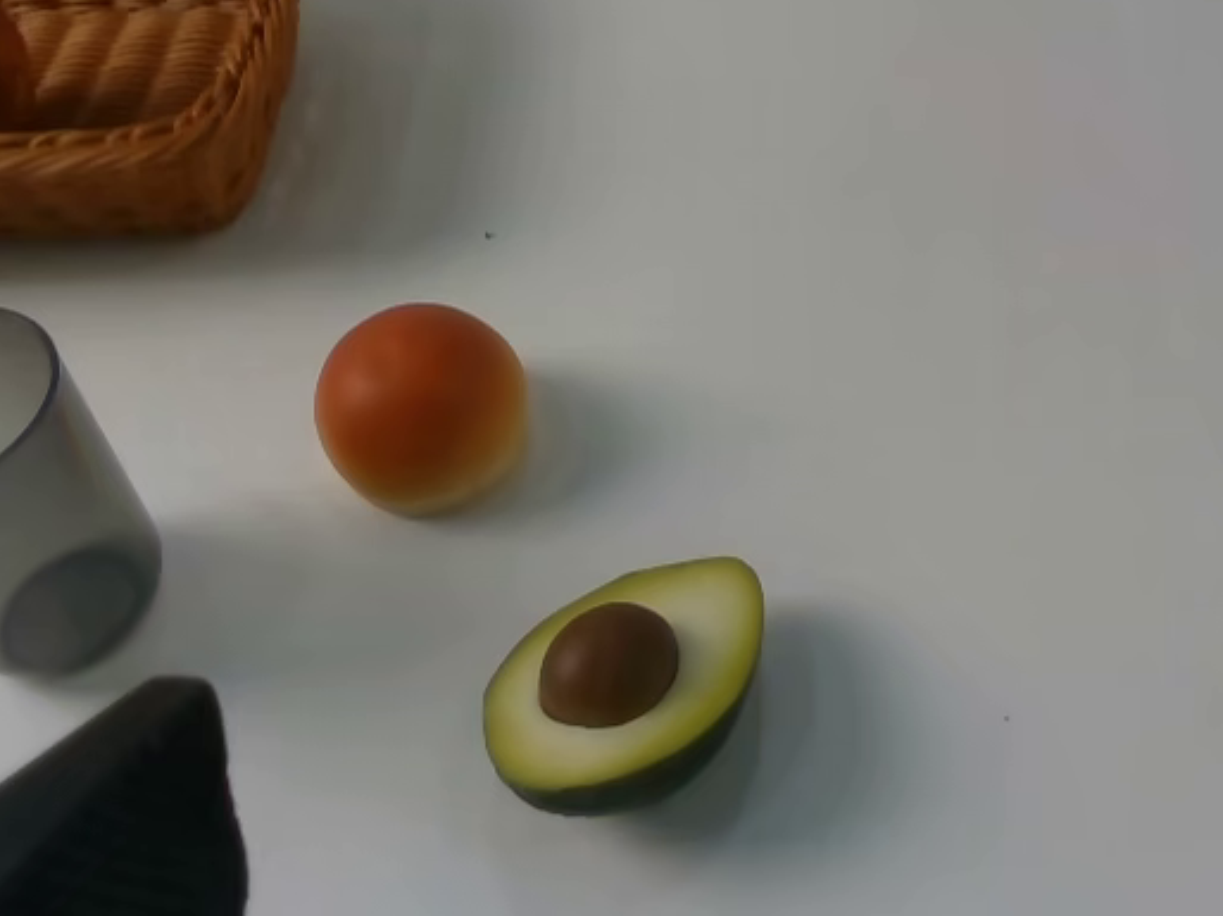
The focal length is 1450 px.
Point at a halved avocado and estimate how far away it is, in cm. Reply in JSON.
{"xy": [581, 772], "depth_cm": 35.4}
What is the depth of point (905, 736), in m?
0.401
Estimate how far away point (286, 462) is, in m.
0.469
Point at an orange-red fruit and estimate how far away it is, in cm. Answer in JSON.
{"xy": [422, 386], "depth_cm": 42.2}
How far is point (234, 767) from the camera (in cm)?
40.1
